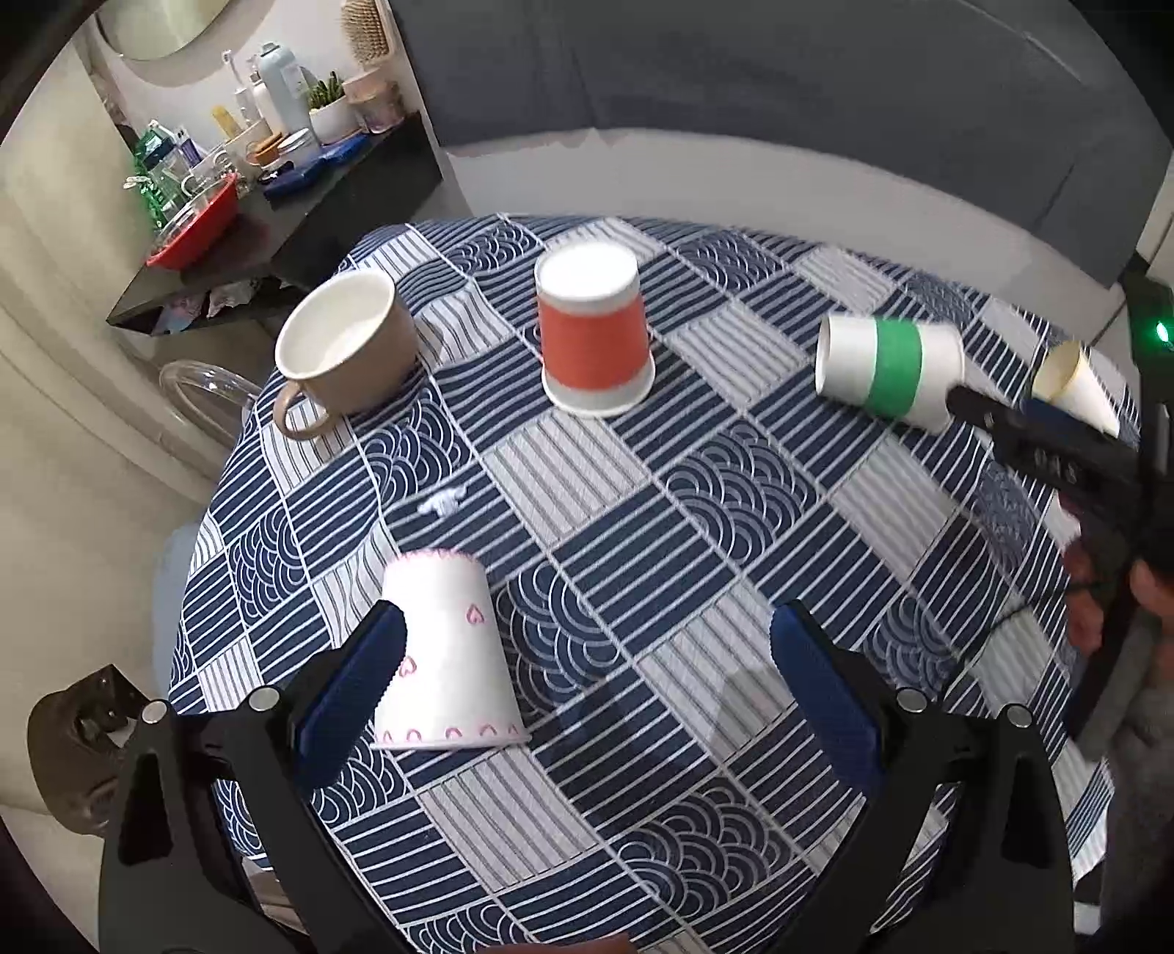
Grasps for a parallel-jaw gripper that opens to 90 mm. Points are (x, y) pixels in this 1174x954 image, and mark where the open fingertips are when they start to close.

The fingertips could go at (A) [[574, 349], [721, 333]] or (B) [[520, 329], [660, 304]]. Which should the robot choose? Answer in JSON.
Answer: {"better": "B", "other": "finger_hits_object"}

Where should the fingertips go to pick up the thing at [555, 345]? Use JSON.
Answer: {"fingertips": [[520, 325], [661, 308]]}

